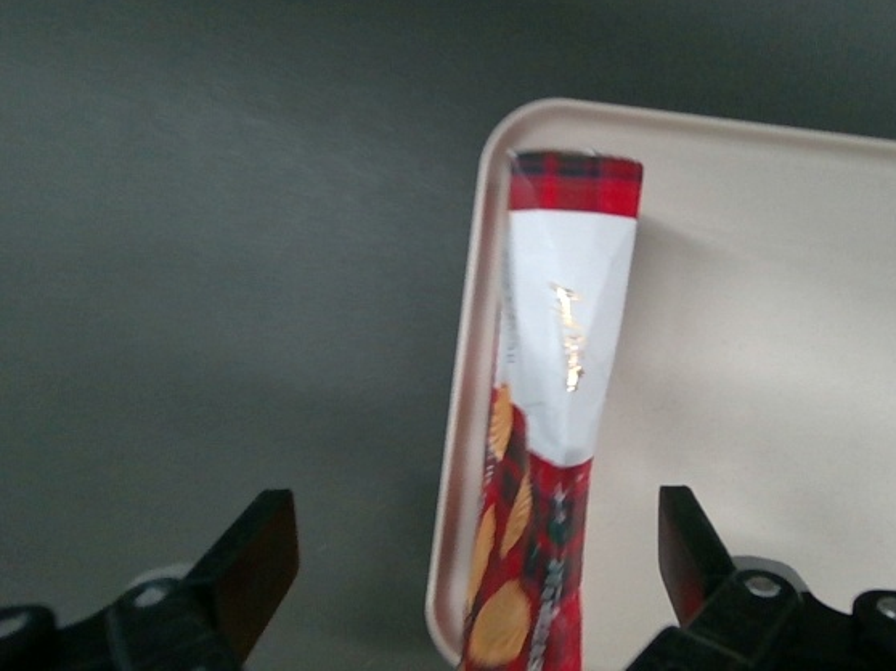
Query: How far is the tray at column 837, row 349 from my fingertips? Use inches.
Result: 8.0 inches.
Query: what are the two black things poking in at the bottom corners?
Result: the gripper's fingers
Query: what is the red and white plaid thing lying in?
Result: it's lying in a cream tray.
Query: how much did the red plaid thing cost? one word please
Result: unknown
